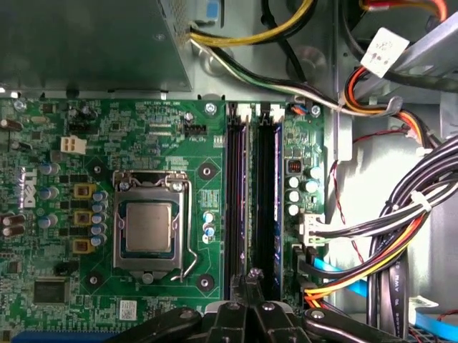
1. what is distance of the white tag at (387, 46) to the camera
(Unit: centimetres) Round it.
12 cm.
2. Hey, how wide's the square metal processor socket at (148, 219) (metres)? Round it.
0.03 m.
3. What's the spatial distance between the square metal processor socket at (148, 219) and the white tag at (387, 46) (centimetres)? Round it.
16 cm.
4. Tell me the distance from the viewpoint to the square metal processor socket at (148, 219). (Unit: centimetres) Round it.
19 cm.
